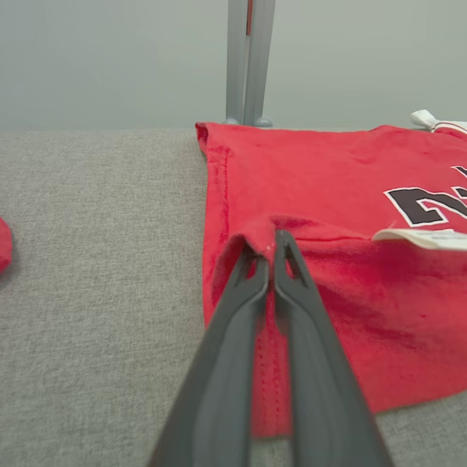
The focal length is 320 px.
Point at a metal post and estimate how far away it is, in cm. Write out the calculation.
Pixel: (246, 61)
Endpoints: (226, 62), (268, 63)
Size in pixels = √((268 - 226)² + (63 - 62)²) = 42 px
Real size ≈ 7.7 cm
Distance = focal length · real size / size in pixels = 320 · 7.7 / 42 = 58.7 cm
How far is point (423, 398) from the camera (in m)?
0.137
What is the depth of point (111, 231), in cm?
18.9
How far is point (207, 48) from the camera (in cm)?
54.1
